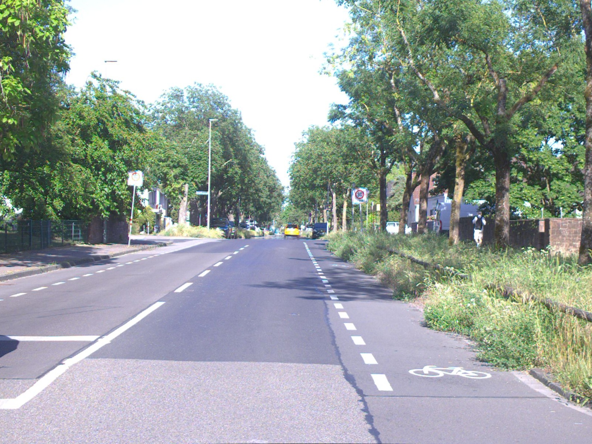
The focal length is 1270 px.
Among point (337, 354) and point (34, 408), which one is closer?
point (34, 408)

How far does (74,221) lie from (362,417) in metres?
42.5

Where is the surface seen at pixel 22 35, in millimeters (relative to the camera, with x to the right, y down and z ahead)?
(-6885, -4661, 31899)

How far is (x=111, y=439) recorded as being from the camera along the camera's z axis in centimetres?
808

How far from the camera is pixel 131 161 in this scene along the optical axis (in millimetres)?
56113

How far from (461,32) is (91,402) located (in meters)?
21.8

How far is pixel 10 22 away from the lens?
3118cm

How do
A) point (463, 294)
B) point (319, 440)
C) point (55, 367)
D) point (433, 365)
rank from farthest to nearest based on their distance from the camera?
point (463, 294) → point (433, 365) → point (55, 367) → point (319, 440)

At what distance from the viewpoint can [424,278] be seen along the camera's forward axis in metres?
23.0

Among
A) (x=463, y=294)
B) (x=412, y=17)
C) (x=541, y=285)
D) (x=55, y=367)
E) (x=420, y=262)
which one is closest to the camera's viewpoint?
(x=55, y=367)

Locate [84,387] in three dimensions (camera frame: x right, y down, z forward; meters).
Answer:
(-1.73, 1.35, 10.39)

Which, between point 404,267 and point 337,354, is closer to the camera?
point 337,354

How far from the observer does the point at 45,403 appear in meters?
9.43

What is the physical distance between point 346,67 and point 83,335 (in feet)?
112

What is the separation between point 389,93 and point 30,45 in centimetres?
2419

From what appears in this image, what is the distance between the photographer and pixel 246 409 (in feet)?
30.8

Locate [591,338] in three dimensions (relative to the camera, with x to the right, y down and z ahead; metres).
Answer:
(2.78, 1.09, 11.89)

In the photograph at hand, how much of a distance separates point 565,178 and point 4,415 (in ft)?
172

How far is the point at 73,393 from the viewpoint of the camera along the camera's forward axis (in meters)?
9.96

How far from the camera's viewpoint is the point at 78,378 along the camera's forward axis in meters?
10.9

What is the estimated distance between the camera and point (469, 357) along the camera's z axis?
525 inches

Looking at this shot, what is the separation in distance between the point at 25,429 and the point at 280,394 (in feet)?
8.02
